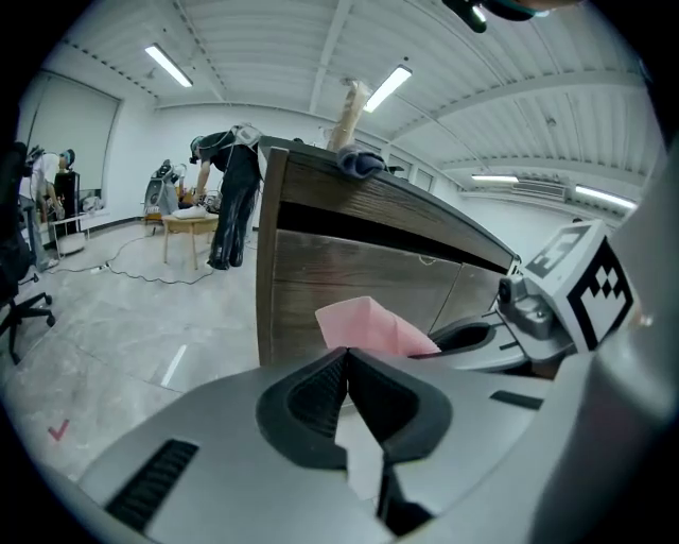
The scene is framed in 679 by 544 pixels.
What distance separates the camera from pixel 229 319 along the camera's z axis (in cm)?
81.7

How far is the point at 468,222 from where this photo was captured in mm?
258

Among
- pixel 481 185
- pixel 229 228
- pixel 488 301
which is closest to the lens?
pixel 488 301

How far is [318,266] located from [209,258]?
1636 millimetres

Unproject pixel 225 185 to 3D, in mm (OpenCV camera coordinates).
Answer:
(-958, -708, 1049)

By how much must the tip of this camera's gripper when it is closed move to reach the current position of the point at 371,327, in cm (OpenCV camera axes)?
(1.8, -0.4, 2.5)

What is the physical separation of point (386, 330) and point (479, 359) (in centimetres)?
7.4

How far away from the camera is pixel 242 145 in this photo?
951mm

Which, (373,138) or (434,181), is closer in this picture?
(373,138)

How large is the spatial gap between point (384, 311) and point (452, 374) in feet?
0.278

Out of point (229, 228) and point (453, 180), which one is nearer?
point (229, 228)

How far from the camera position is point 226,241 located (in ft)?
4.014

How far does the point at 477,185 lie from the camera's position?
3.558 meters

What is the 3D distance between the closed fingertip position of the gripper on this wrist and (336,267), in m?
0.112

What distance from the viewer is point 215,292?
0.996 meters

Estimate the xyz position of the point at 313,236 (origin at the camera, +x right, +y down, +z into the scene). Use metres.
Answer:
(-0.033, -0.040, 0.178)

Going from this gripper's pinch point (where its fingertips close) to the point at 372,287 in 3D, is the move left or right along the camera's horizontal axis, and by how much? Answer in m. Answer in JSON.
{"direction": "right", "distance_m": 0.038}

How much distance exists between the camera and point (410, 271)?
253 mm

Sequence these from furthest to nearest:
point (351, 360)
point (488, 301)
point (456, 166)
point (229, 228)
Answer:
point (456, 166) > point (229, 228) > point (488, 301) > point (351, 360)

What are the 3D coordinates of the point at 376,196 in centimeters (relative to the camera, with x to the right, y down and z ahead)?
(4.1, -9.3, 18.3)

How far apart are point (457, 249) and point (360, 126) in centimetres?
398.1

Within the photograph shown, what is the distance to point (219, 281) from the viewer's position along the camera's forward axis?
1139mm

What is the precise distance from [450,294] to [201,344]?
40.42 inches

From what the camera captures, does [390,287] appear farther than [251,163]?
No

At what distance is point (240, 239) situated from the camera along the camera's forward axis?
136.3 centimetres

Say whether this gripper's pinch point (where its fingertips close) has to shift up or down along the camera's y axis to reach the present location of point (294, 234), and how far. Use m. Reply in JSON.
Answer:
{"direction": "up", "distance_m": 0.095}

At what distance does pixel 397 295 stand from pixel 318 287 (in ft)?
0.460
